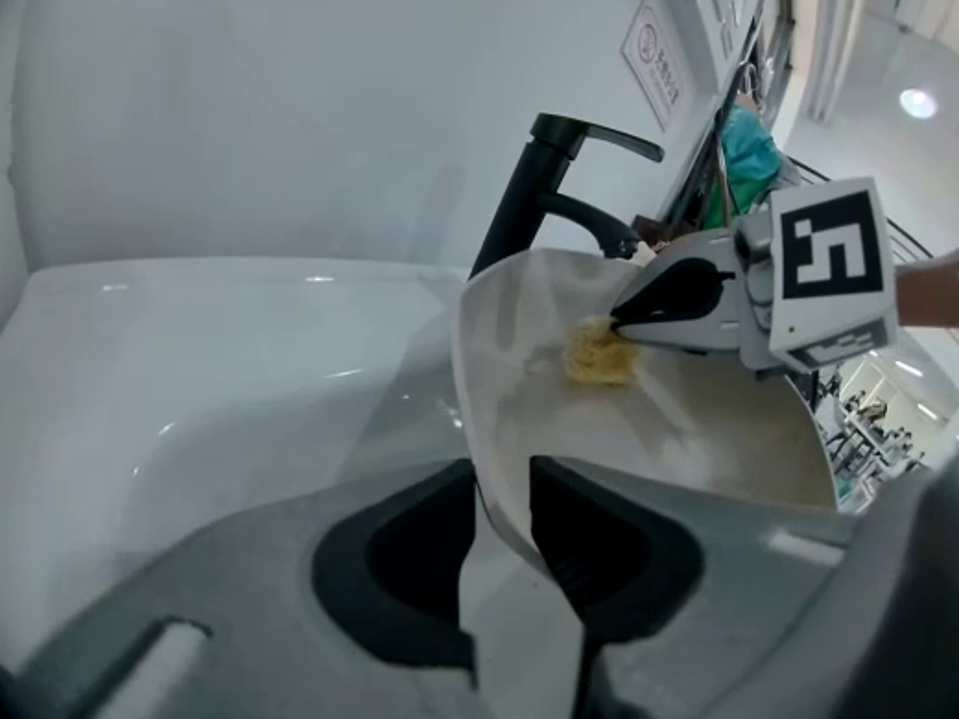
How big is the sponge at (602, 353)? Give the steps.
Actual size ~ 5.6 cm
Endpoints: (602, 318), (602, 384)
Apparent size = 384 - 318 = 66 px
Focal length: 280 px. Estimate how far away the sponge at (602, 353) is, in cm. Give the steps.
Depth = focal length * actual size / apparent size = 280 * 5.6 / 66 = 23.8 cm
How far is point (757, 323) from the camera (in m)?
0.13
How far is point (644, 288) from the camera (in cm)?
20.9
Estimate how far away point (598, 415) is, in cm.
21.5
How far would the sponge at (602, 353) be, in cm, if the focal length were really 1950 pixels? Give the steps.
Depth = focal length * actual size / apparent size = 1950 * 5.6 / 66 = 165.5 cm
